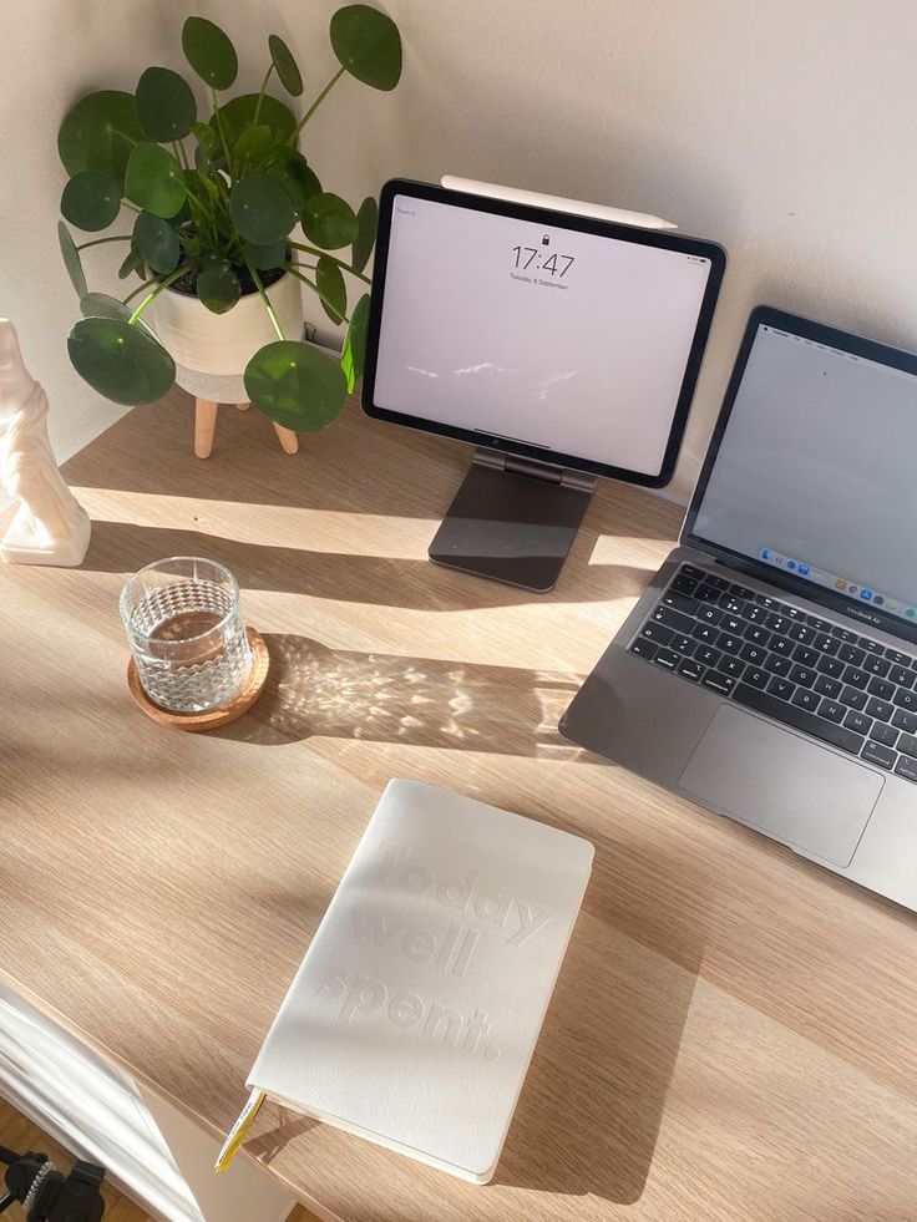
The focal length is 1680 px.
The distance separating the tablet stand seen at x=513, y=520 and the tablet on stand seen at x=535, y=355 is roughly 5.0 inches.
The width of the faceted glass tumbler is 3.0 inches.
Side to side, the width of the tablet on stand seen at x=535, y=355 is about 10.9 inches.
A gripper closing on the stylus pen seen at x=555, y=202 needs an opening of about 0.3 inches.
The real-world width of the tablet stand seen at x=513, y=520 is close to 4.5 inches.
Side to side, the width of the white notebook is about 5.6 inches.
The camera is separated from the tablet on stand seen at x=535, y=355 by 46.2 inches.
